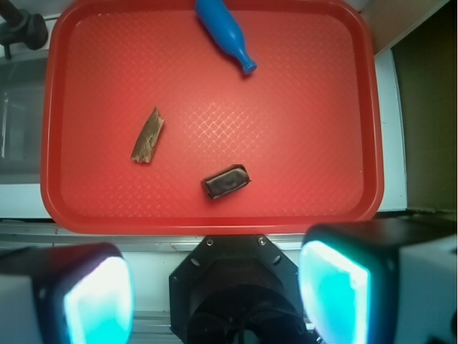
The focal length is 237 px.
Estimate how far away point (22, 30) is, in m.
0.252
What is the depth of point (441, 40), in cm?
22.0
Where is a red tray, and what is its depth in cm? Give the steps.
Location: (214, 222)
Endpoints: (43, 117), (378, 117)
Size in pixels = 378 - 43 = 335 px
Actual size ≈ 40.3 cm
Depth = focal length · actual size / size in pixels = 237 · 40.3 / 335 = 28.5 cm
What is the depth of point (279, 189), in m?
0.279
